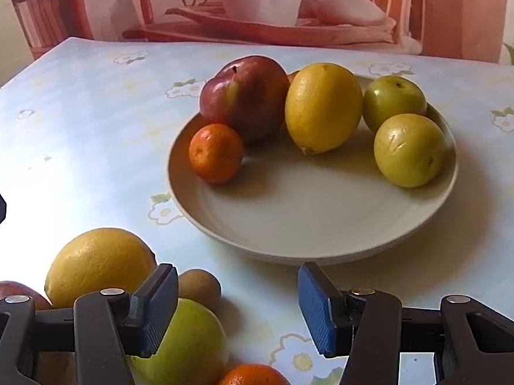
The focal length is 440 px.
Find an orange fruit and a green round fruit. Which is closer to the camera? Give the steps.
Orange fruit: pixel (214, 150), depth ≈ 28.8 cm
Green round fruit: pixel (408, 142), depth ≈ 25.0 cm
Comparison: 25.0 < 28.8
Answer: green round fruit
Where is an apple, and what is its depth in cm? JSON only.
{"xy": [246, 95], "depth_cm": 29.9}
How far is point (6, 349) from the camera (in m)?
0.066
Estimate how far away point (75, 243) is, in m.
0.215
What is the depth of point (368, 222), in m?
0.259
